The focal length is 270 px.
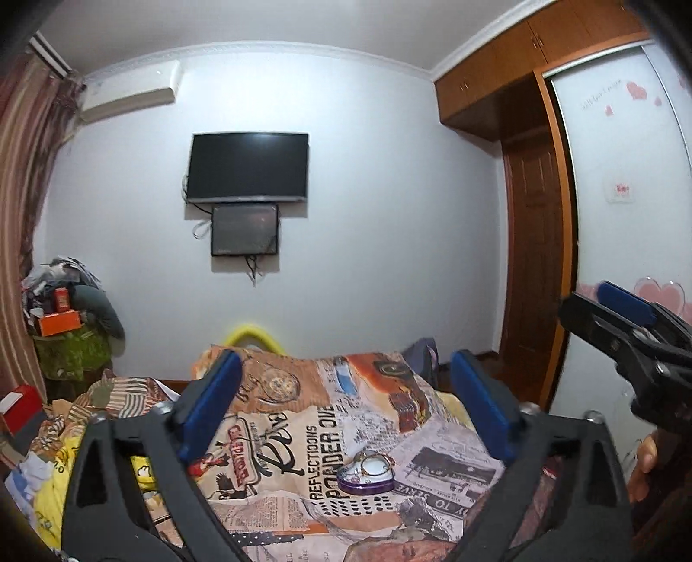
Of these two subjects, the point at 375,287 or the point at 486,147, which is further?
the point at 486,147

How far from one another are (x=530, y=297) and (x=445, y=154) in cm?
134.4

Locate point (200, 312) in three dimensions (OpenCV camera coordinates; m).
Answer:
(-0.884, 0.208, 1.429)

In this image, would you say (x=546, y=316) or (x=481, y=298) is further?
(x=481, y=298)

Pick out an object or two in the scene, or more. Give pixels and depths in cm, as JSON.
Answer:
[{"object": "purple heart-shaped jewelry box", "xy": [366, 472], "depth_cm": 38.1}, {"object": "wall TV", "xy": [248, 167], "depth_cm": 136.8}, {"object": "wooden door", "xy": [536, 276], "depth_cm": 171.4}, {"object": "printed bedspread", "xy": [303, 424], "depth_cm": 53.1}]

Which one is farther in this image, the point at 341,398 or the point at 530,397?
the point at 530,397

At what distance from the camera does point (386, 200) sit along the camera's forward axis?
1722mm

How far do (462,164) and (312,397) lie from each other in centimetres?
204.0

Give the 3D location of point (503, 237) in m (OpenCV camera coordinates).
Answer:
(1.398, -0.365, 2.058)

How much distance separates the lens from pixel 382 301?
5.854ft

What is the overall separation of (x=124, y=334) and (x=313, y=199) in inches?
60.99

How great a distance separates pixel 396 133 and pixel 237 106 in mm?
1131

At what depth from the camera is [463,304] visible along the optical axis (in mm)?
2021

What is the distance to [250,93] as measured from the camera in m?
1.368

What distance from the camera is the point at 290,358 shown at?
42.24 inches

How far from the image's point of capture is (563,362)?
0.962 m

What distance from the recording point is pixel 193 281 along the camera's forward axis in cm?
139.9

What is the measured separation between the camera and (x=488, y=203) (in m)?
2.018
